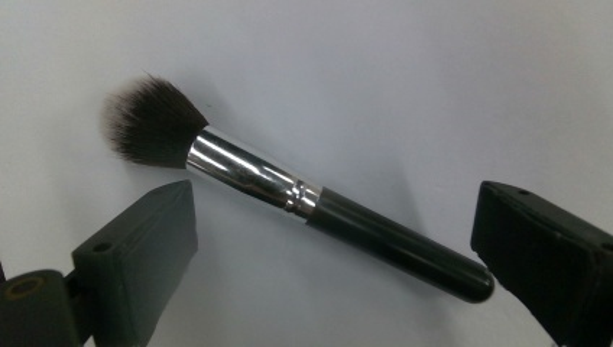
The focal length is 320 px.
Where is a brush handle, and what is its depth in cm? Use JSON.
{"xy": [339, 217], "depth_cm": 12.1}
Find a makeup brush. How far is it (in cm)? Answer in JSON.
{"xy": [161, 133], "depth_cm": 11.8}
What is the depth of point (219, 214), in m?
0.136
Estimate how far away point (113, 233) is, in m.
0.064
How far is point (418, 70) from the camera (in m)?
0.136
